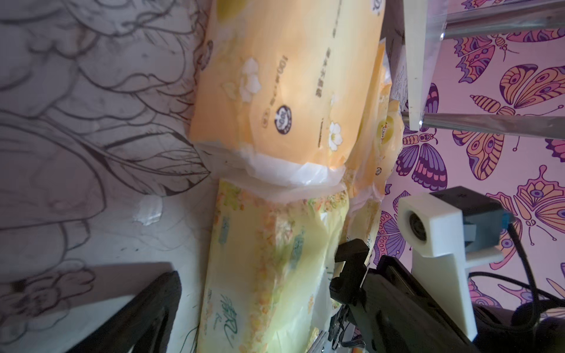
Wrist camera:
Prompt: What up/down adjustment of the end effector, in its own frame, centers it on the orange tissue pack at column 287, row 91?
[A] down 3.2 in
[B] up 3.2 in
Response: B

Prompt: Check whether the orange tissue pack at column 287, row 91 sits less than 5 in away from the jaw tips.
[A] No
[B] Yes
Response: B

